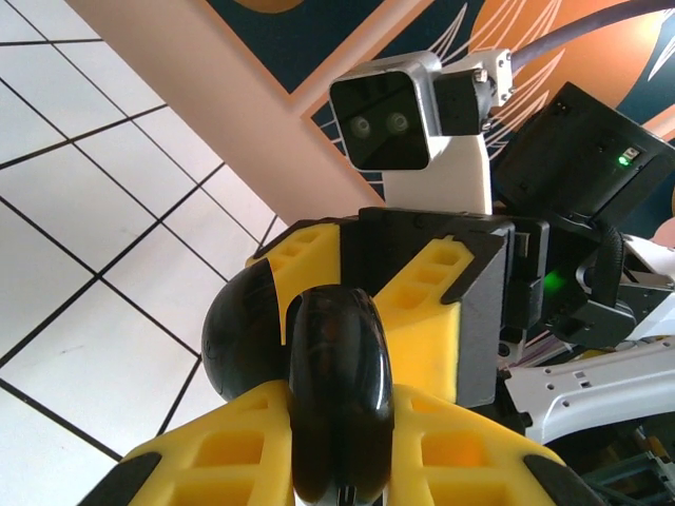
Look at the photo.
Next: pixel (224, 343) or pixel (437, 90), which is closer to the camera?

pixel (224, 343)

I want to know how far pixel (639, 411) is from the camera. Answer in centimeters.

36.6cm

Between pixel (34, 22) and pixel (639, 411), what's the distance in centimeters?

68.8cm

Can you measure pixel (437, 90) to pixel (401, 90) in centimeters?

1.5cm

Camera-to-pixel (34, 22) range in centimeters?

42.0cm

In the actual world, pixel (483, 399) is how far from pixel (636, 252) in centimeters?

21.9cm

